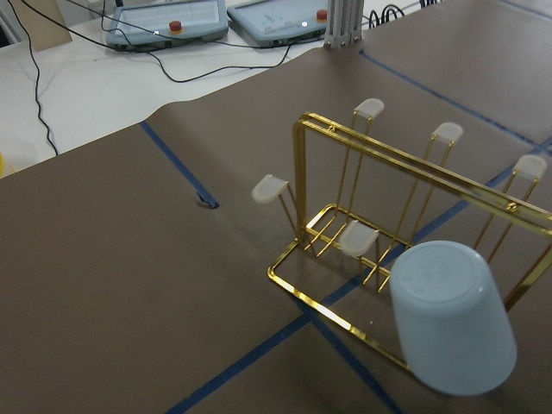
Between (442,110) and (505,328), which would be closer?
(505,328)

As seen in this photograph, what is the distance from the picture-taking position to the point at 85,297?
411 mm

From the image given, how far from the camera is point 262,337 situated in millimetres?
376

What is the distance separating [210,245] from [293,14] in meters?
0.790

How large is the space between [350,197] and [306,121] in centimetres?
18.7

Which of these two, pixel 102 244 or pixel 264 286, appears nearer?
pixel 264 286

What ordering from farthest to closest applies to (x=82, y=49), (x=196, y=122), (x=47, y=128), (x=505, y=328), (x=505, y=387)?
(x=82, y=49), (x=47, y=128), (x=196, y=122), (x=505, y=387), (x=505, y=328)

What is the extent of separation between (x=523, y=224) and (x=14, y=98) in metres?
0.970

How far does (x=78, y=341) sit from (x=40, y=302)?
6.7cm

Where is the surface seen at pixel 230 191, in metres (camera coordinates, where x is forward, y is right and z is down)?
(0.500, -0.057, -0.021)

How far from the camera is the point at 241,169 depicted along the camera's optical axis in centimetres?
52.6

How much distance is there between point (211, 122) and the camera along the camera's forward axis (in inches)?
23.37

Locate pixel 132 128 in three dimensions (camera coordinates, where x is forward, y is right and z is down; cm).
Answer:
(59.4, -21.3, -11.9)

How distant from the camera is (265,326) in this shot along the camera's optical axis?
38.3 cm

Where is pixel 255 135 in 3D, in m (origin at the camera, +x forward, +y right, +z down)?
(0.571, -0.029, -0.104)

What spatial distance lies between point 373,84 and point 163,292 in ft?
1.522

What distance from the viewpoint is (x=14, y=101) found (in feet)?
2.789

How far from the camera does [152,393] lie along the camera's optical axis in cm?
34.8

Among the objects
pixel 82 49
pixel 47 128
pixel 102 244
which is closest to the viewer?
pixel 102 244

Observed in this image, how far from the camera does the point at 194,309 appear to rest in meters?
0.398

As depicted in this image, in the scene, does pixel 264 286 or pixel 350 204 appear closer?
pixel 264 286

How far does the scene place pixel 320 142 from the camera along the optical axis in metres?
0.557

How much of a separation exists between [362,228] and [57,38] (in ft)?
3.429
